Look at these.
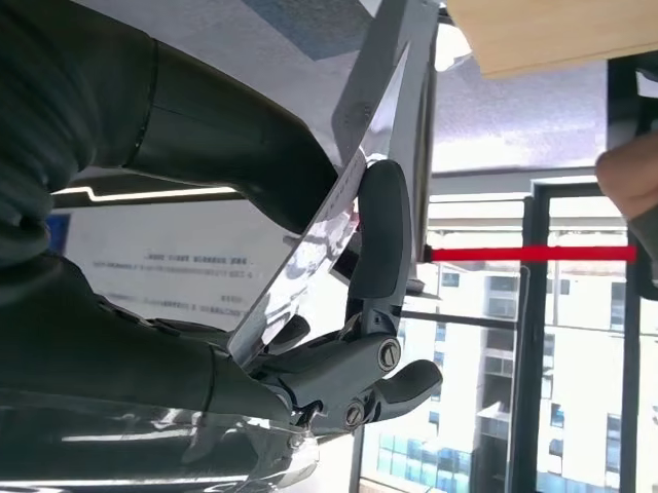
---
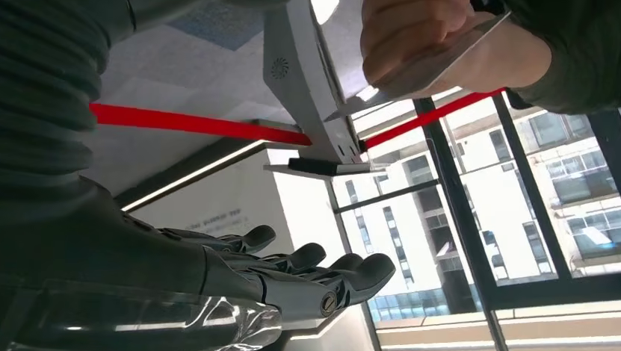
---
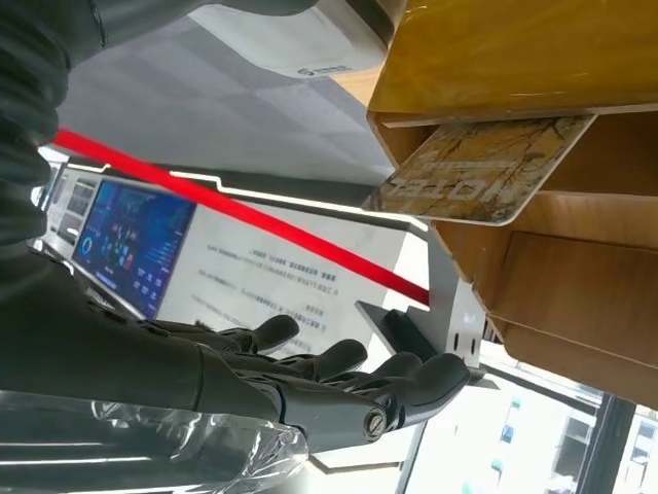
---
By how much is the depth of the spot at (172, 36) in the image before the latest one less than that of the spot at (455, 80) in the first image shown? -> 0.3 metres.
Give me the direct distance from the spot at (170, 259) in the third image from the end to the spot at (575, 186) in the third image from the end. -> 3.3 metres.
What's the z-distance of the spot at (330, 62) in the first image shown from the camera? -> 2.0 metres.
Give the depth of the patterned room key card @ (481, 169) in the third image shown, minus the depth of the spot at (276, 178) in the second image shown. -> -3.0 metres.
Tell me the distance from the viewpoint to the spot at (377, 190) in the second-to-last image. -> 3.7 metres.
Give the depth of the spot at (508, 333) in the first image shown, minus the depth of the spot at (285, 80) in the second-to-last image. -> 2.0 metres.
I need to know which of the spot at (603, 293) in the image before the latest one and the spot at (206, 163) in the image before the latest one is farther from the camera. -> The spot at (206, 163) in the image before the latest one.
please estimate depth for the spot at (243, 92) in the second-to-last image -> 2.6 metres.
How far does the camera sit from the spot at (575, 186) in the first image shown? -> 3.1 metres.
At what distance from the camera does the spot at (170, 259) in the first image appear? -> 3.9 metres.
